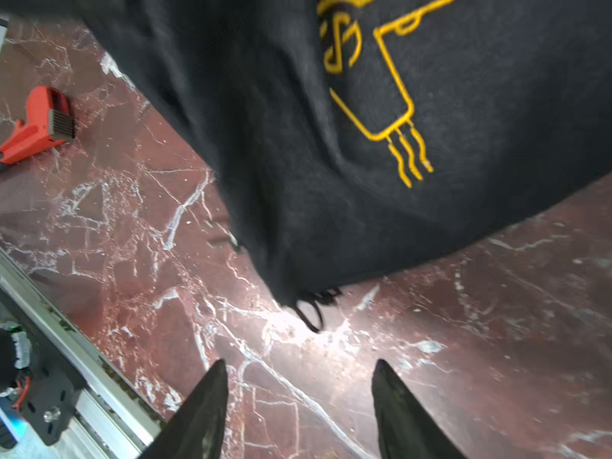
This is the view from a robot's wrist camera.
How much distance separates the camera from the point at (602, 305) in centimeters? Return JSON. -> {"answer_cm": 14.4}
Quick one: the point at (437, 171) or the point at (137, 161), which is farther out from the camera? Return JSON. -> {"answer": "point at (137, 161)"}
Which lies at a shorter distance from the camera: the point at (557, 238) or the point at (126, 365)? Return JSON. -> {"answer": "point at (557, 238)"}
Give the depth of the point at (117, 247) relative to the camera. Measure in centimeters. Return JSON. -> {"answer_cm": 25.3}
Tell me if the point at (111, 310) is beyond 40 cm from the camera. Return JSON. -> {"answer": false}
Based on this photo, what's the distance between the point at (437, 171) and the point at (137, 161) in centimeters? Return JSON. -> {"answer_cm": 26.4}
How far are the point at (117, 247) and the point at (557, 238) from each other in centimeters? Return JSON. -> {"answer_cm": 34.7}
